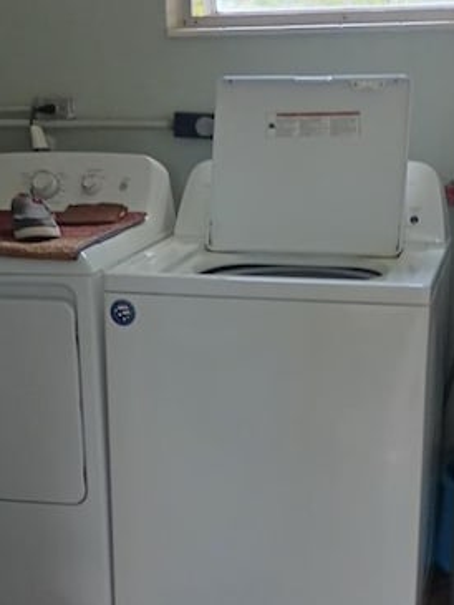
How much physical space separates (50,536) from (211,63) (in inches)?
51.1

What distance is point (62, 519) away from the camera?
2297mm

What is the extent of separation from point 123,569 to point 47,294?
611mm

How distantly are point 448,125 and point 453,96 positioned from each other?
68 millimetres

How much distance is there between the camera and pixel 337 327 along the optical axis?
2.09 metres

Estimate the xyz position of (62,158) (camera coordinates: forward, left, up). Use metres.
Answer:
(2.80, 0.42, 0.36)

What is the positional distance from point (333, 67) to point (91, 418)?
3.78 ft

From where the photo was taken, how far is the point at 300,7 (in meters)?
2.91

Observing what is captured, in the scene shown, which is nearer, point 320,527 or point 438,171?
point 320,527

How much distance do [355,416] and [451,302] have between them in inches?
27.9

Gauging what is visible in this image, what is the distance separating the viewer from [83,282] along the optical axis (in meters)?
2.19

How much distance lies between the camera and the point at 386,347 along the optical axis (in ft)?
6.79

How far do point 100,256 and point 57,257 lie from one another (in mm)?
102

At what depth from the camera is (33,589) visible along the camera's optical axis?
2.35 m

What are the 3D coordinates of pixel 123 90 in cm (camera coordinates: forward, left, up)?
(294, 28, 56)

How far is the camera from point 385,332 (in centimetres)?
207

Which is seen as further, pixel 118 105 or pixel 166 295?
pixel 118 105

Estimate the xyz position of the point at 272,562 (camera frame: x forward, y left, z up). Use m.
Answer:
(2.20, -0.09, -0.53)

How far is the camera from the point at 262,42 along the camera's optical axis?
2.85 m

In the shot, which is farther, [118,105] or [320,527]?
[118,105]

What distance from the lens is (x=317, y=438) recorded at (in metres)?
2.13
